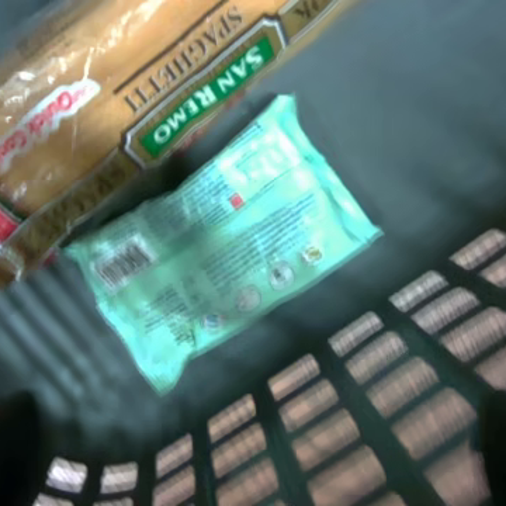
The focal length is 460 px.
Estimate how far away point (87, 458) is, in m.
0.23
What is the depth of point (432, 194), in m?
0.24
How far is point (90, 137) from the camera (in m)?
0.17
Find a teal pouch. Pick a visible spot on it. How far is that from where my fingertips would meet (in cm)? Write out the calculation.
Where the fingertips would meet: at (249, 416), depth ≈ 9.5 cm
Teal pouch: at (225, 246), depth ≈ 21.2 cm
Forward = object depth - fingertip depth = 21.2 - 9.5 = 11.7 cm
Right of the fingertips ≈ -1.2 cm
Down from the fingertips ≈ -3.7 cm
Total distance = √(forward² + right² + down²) = √(11.7² + (-1.2)² + (-3.7)²) = 12.3 cm
